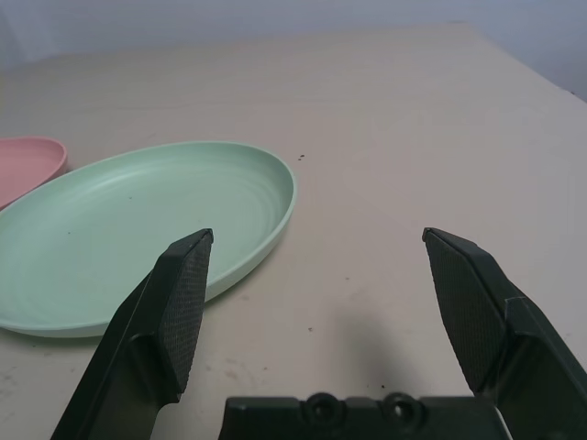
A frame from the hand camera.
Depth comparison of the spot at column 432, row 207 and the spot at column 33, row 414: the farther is the spot at column 432, row 207.
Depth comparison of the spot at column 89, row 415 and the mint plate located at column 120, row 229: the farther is the mint plate located at column 120, row 229.
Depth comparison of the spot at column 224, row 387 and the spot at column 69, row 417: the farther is the spot at column 224, row 387.
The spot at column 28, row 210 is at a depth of 24 cm.
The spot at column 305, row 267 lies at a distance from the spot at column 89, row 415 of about 16 cm.
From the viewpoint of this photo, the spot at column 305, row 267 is 21 cm away.
